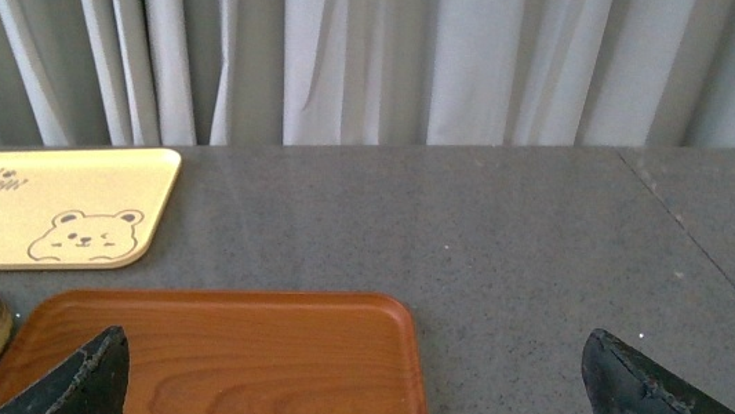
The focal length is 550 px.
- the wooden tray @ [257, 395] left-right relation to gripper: left
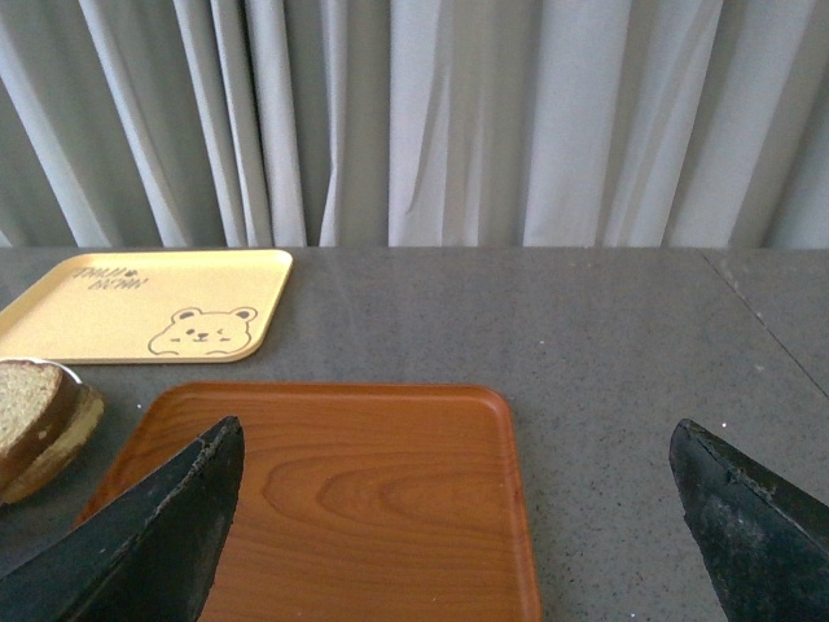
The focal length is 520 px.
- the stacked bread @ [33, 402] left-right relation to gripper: left
